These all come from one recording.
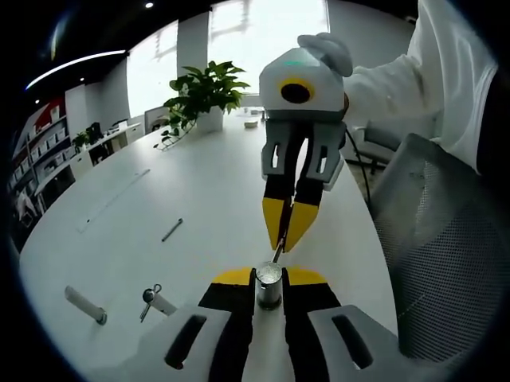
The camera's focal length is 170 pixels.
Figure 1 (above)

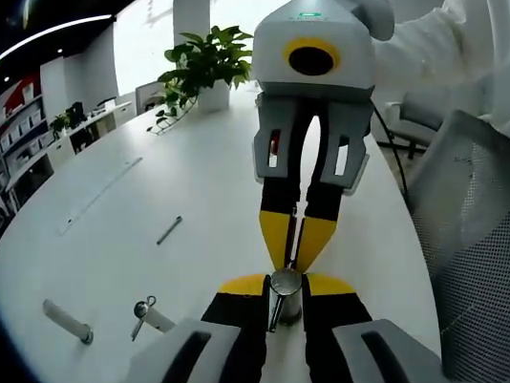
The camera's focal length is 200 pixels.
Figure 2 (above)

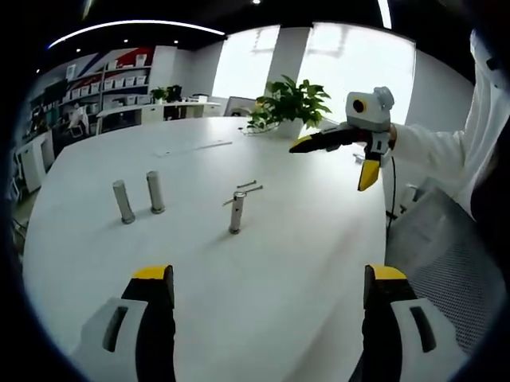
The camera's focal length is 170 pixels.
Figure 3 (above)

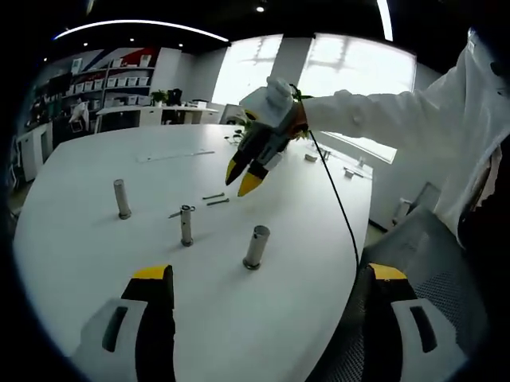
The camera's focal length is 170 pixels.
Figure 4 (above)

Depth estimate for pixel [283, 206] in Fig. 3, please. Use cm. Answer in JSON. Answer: {"result_cm": 32}
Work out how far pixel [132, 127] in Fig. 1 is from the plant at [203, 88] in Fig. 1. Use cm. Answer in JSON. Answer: {"result_cm": 264}
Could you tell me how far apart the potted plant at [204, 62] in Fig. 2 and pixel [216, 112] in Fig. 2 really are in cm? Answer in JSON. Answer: {"result_cm": 21}
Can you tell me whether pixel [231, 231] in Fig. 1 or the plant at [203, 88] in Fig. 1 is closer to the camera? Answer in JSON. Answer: {"result": "pixel [231, 231] in Fig. 1"}
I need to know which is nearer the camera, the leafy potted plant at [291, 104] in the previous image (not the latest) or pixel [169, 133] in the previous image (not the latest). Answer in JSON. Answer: {"result": "pixel [169, 133] in the previous image (not the latest)"}
